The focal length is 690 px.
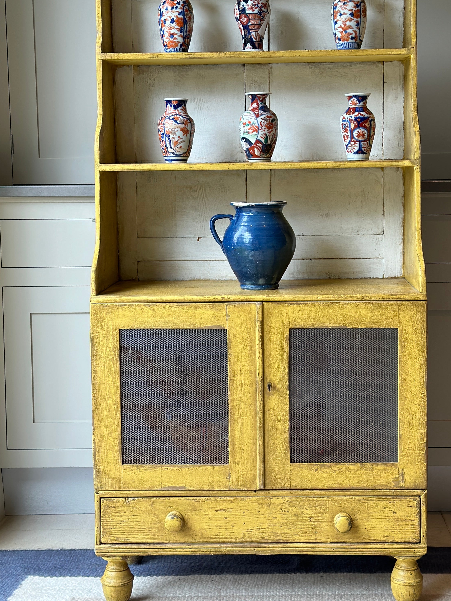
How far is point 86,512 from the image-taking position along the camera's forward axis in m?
2.50

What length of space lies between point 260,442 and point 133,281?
66cm

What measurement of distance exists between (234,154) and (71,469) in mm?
1236

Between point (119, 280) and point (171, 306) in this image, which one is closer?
point (171, 306)

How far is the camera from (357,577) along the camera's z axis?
6.67 feet

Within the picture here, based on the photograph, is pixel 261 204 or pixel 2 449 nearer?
pixel 261 204

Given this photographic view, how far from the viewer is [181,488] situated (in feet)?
6.09

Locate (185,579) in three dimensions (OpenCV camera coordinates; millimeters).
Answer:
(-113, 806, 2057)

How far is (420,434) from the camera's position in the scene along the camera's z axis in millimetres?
1806

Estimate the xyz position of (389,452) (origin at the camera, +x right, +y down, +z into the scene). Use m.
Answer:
(0.43, 0.40, 1.82)

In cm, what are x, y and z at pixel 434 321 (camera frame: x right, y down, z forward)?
(71, 7, 234)

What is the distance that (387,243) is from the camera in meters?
2.11

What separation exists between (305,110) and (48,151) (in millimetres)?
971

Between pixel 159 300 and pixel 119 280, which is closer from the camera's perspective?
pixel 159 300

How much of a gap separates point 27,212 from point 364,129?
114 cm

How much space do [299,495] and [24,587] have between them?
84 centimetres

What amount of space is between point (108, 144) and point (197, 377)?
0.73 meters

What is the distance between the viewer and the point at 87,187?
2.25m

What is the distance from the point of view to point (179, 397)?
6.04 feet

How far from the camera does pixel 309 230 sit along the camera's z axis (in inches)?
84.4

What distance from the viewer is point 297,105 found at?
2092 mm
